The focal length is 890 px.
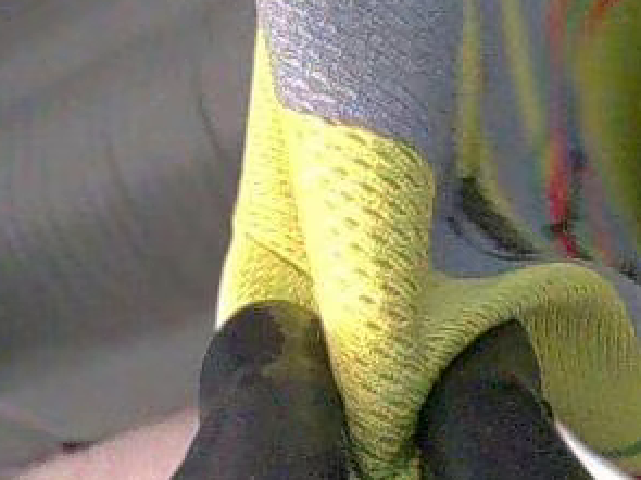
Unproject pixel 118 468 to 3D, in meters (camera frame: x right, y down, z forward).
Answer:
(-0.236, 0.266, 1.003)

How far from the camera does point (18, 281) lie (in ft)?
2.345

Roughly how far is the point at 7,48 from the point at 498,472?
87.1 cm

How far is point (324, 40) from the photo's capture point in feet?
0.246

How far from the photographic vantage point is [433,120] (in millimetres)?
76

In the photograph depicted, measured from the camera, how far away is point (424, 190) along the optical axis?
0.074 m

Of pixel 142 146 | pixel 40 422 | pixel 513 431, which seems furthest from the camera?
pixel 40 422

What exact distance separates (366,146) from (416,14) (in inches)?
0.54

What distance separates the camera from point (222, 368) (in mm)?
76

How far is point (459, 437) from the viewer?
0.066 m

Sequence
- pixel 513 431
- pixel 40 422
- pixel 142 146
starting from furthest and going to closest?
1. pixel 40 422
2. pixel 142 146
3. pixel 513 431

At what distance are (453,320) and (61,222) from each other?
654 millimetres

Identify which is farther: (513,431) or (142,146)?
(142,146)

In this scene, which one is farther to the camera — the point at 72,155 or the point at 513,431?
the point at 72,155

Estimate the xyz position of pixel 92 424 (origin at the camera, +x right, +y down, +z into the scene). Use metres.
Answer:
(-0.239, 0.193, 0.903)

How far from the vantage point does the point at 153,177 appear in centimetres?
66.9

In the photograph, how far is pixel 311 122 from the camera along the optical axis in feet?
0.241

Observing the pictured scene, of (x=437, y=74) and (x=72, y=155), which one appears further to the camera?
(x=72, y=155)

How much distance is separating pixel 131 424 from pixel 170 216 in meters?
0.339

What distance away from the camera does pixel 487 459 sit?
64mm

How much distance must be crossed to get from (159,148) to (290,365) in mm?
610

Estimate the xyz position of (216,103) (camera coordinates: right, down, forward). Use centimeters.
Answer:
(-7.7, -10.0, 65.0)

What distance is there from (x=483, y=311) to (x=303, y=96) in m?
0.025
